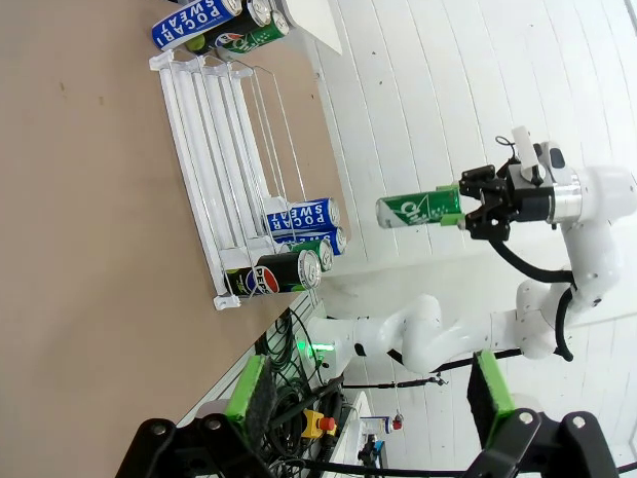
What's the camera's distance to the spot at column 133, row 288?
0.39 meters
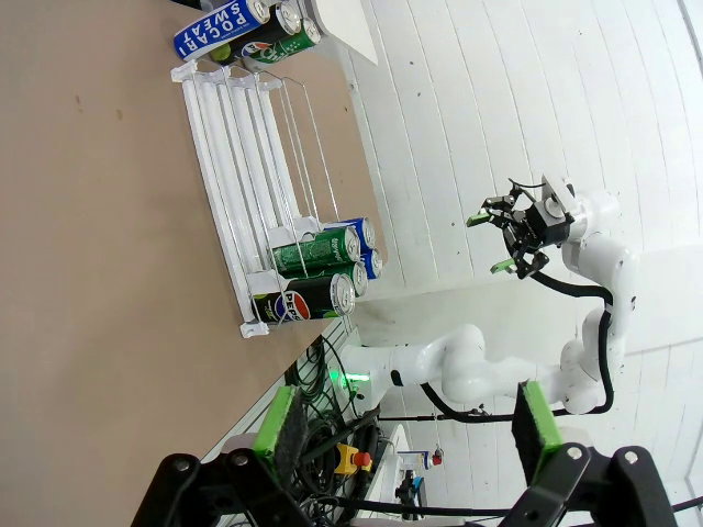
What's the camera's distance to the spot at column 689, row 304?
1.60 meters
